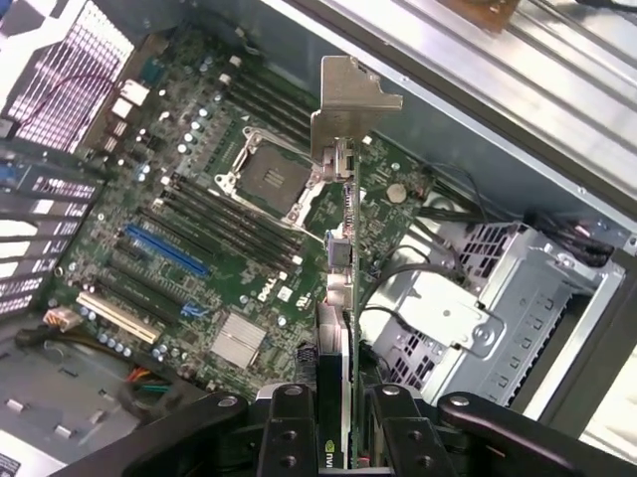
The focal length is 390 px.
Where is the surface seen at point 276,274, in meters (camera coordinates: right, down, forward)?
(-0.042, 0.032, 0.396)

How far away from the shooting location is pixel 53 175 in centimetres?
31.1

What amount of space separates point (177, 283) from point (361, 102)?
1.078 feet

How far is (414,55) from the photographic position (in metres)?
0.416

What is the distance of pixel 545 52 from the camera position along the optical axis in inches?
16.59

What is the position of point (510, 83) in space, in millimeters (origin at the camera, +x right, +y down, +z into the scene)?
(209, -173, 421)

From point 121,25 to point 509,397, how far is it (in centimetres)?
44.5

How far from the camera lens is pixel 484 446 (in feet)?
0.304

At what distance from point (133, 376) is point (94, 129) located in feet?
0.759

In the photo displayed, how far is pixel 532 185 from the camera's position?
28.6cm

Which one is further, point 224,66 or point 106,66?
point 224,66

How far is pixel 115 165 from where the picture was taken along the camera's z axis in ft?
1.274

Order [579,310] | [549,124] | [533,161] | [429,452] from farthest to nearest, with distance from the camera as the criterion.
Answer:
[549,124]
[579,310]
[533,161]
[429,452]

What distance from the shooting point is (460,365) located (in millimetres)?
325

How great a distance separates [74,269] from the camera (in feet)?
1.284

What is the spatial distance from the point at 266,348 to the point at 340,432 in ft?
0.931

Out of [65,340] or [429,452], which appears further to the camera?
[65,340]

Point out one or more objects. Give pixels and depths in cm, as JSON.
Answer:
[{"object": "motherboard", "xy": [259, 288], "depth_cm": 39.7}, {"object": "bracket", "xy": [349, 109], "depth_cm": 12.0}]
